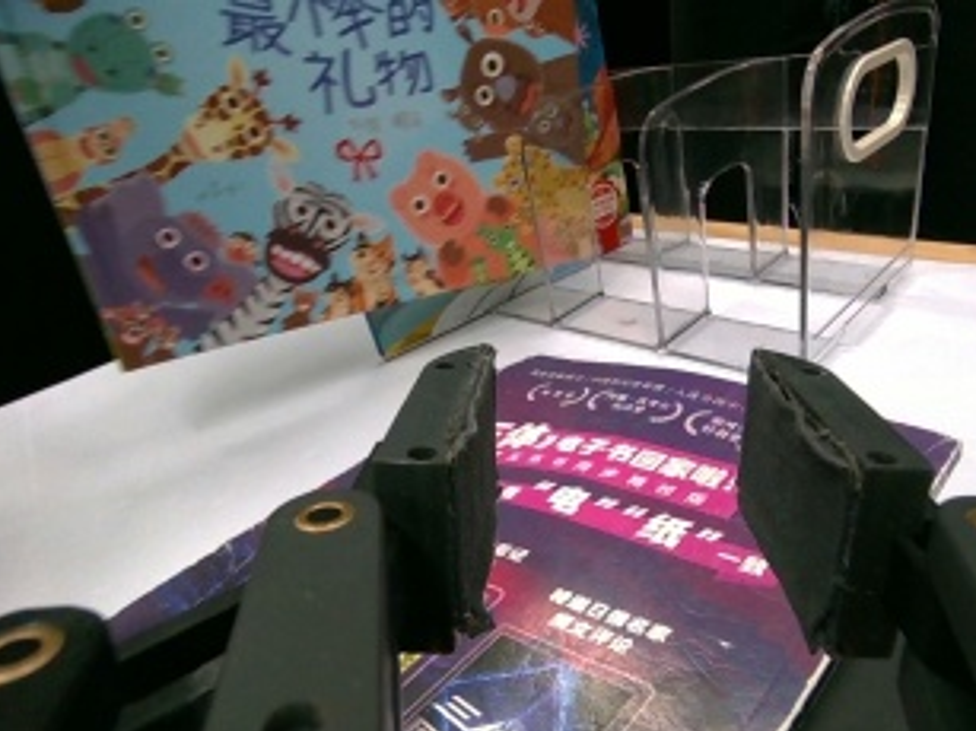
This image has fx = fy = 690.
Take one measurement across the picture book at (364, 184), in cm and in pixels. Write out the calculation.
True span ≈ 33.6 cm
Edge pixels: (49, 184), (624, 184)
Apparent span = 624 - 49 = 575 px
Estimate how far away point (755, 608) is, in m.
0.16
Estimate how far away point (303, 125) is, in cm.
35.2
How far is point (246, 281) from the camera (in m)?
0.36
